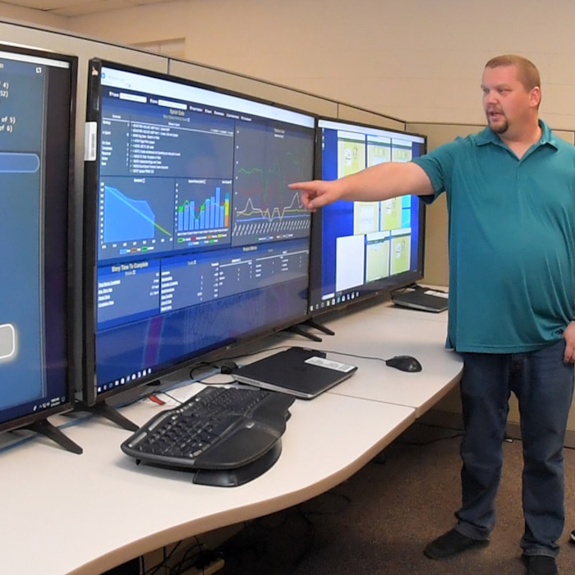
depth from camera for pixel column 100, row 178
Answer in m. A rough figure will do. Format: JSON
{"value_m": 2.05}

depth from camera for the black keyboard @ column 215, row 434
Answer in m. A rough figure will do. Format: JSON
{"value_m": 2.01}

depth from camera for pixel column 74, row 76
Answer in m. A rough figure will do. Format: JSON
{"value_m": 1.98}

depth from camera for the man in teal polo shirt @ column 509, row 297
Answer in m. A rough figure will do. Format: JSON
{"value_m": 2.86}

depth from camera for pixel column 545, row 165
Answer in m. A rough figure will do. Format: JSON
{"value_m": 2.87}

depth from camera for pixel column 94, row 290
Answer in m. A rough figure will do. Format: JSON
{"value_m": 2.07}

